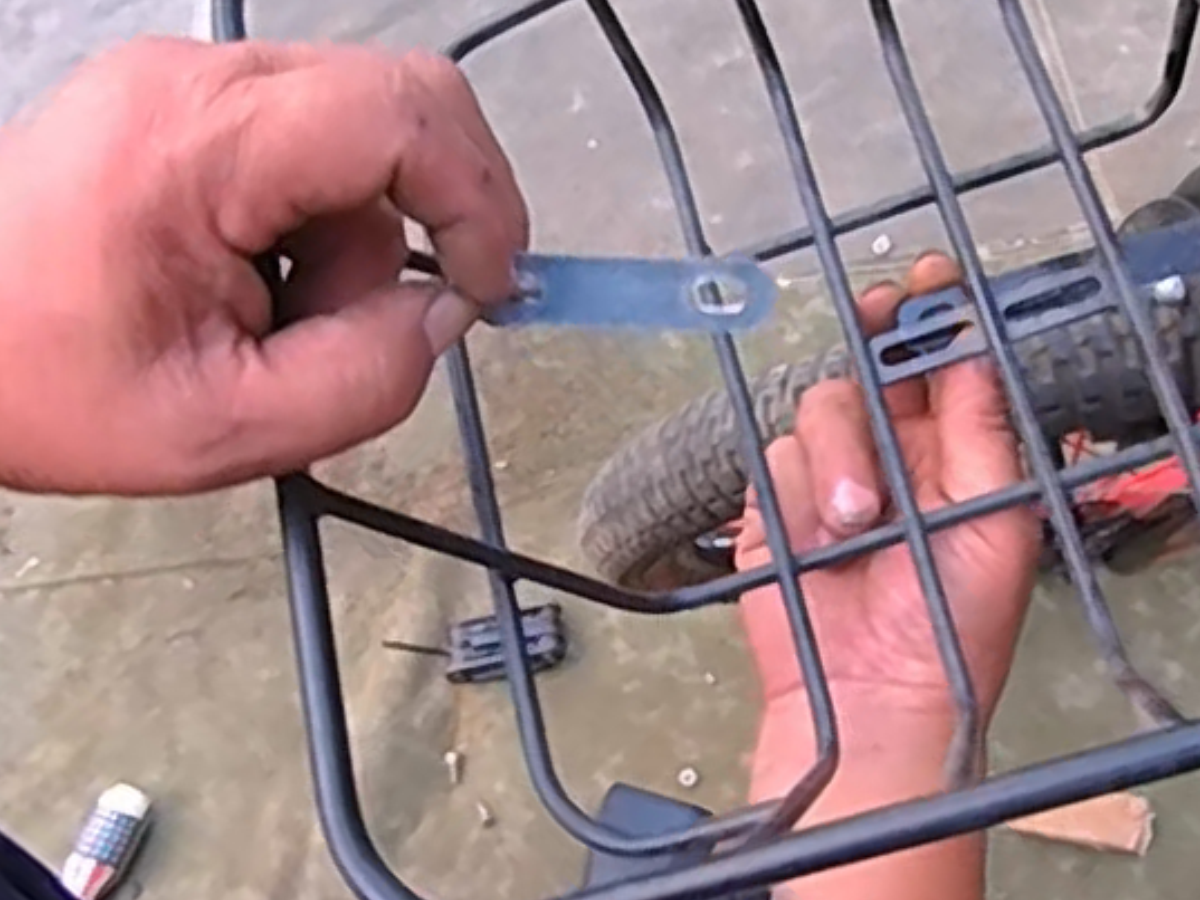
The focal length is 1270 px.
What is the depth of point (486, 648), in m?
0.923
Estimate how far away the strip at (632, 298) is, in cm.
27.2
